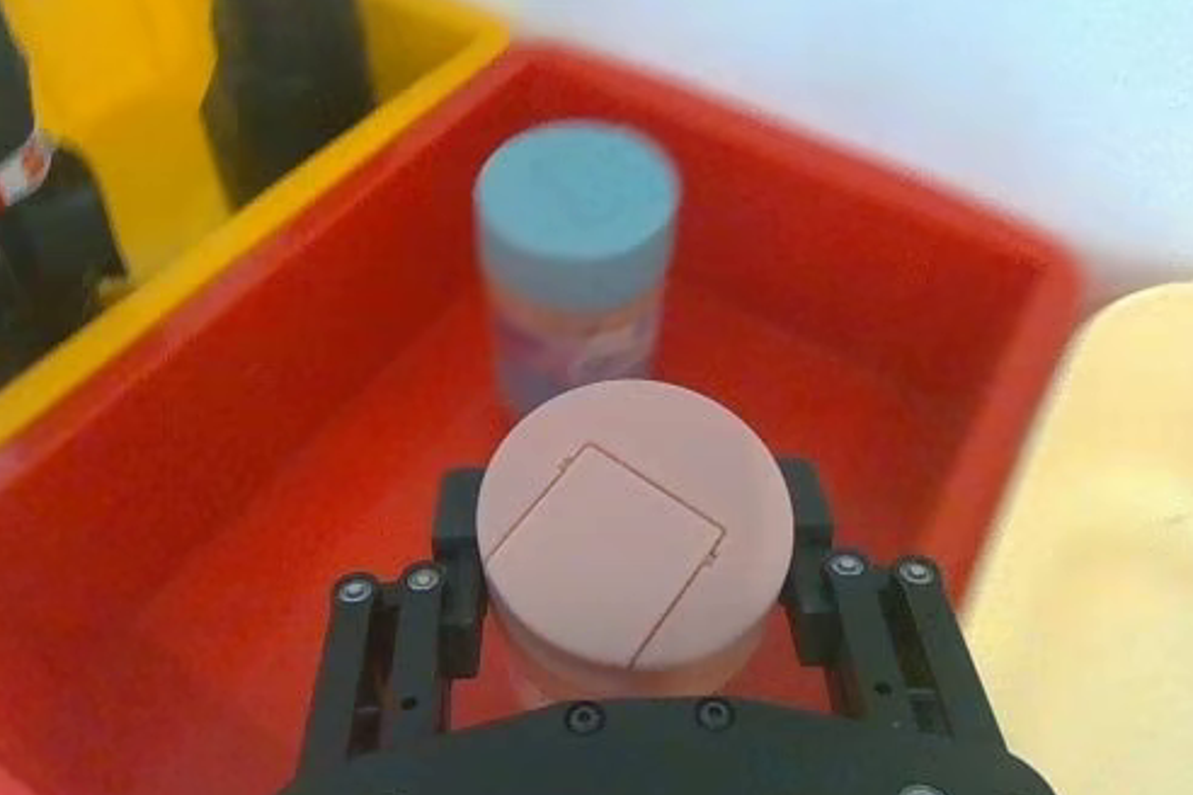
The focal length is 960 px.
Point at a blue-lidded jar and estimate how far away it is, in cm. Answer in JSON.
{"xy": [575, 260], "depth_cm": 21.9}
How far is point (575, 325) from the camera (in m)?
0.24
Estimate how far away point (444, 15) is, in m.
0.31
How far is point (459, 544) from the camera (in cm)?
15.6
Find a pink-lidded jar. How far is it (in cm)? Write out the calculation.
Pixel: (636, 553)
Edge pixels: (484, 482), (784, 577)
Size in pixels = sqrt((784 - 484)^2 + (577 - 482)^2) = 315 px
Real size: about 5.1 cm
Depth = focal length * real size / size in pixels = 960 * 5.1 / 315 = 15.5 cm
